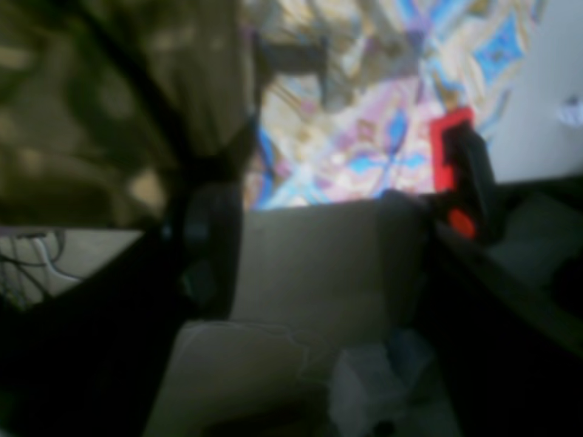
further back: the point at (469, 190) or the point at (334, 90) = point at (469, 190)
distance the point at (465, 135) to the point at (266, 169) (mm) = 124
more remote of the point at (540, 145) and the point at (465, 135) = point at (540, 145)
